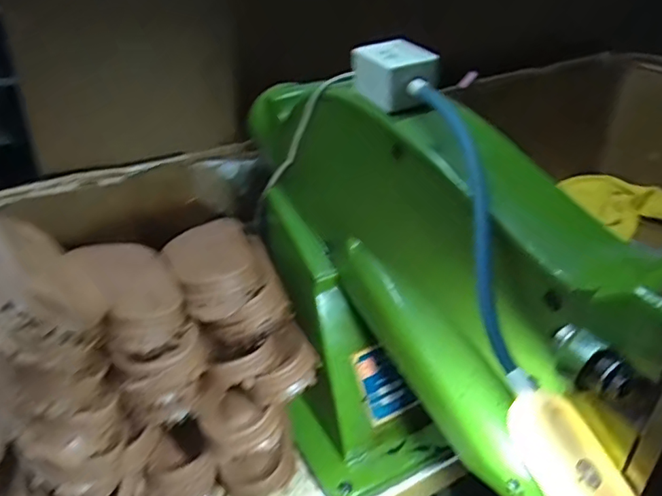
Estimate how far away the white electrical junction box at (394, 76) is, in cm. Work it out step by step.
Edges: (350, 64), (439, 64)
True size ≈ 6.0 cm
Apparent size = 439 - 350 = 89 px
Focal length ≈ 540 px
Depth = focal length × true size / apparent size = 540 × 6.0 / 89 = 36.4 cm
